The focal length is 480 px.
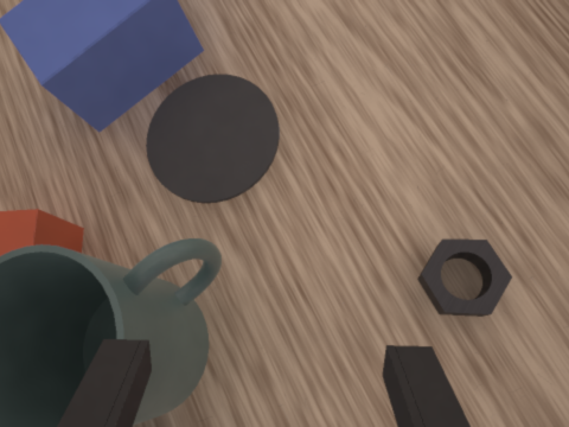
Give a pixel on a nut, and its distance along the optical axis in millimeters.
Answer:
(487, 272), 257 millimeters

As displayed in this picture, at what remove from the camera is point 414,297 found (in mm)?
273

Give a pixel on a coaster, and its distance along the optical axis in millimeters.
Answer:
(212, 138), 313 millimeters

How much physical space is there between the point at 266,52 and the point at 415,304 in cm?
19.2

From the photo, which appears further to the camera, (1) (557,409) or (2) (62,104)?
(2) (62,104)

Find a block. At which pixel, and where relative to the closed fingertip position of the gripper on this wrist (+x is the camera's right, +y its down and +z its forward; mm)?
(6, 236), offset (-154, -25, 141)

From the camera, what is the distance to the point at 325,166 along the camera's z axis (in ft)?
0.987

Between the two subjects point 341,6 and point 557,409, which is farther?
point 341,6

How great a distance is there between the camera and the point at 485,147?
0.947 ft

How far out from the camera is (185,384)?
0.256 m

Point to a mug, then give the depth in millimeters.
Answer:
(58, 327), 264 millimeters

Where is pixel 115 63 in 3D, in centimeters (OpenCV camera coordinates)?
(-10.5, -9.3, 29.3)

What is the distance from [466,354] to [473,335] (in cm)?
1.1

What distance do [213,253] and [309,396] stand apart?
4.01 inches

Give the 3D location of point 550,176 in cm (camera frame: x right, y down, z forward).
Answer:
(15.1, -2.1, 27.9)

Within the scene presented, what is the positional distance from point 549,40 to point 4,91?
379mm

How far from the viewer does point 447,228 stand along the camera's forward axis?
0.918 feet

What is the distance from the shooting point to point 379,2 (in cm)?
32.5

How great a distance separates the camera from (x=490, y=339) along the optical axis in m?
0.261

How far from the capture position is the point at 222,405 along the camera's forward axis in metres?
0.273
